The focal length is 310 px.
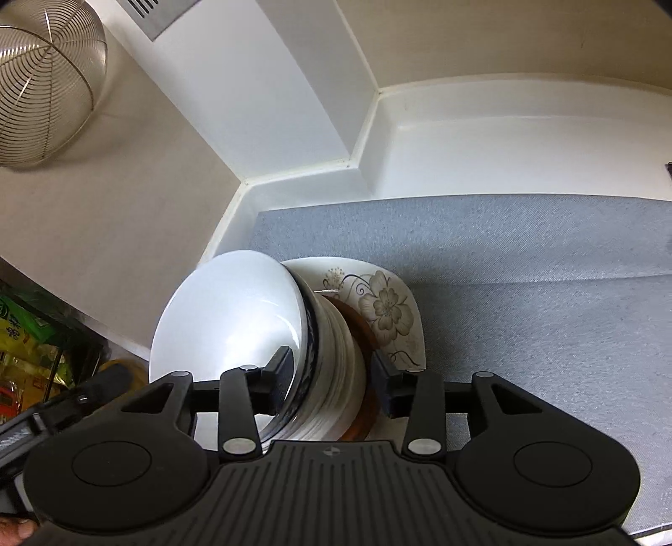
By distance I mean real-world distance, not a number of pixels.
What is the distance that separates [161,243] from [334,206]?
0.18 meters

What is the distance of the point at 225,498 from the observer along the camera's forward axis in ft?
0.13

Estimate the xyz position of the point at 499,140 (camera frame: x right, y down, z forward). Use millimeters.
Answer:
(192, -158, 294)

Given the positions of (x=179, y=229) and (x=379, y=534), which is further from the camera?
(x=179, y=229)

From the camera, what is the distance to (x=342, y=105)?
0.907 ft

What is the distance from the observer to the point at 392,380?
0.311 ft

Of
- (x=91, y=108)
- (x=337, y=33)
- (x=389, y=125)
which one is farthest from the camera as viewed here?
(x=389, y=125)

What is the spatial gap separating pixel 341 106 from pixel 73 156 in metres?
0.25

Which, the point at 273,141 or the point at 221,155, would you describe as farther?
the point at 221,155

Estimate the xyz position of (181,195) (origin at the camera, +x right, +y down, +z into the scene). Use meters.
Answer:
(-0.154, -0.086, 0.291)

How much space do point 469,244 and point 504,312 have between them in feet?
0.22

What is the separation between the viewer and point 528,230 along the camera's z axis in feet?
0.74

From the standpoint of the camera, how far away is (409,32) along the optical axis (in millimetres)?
266

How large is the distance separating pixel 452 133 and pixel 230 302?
32.4cm

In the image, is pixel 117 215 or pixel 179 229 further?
pixel 179 229

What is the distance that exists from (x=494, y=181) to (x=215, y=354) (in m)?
0.29

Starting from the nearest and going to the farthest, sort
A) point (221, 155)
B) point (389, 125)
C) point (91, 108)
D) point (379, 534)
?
point (379, 534) < point (91, 108) < point (221, 155) < point (389, 125)

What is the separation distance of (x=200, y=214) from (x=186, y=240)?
0.113 ft

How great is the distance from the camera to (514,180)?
0.26 m

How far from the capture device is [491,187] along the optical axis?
26.9 cm

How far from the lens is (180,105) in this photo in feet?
0.86

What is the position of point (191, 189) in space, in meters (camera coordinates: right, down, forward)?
(-0.148, -0.095, 0.301)

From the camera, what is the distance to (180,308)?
0.514 ft
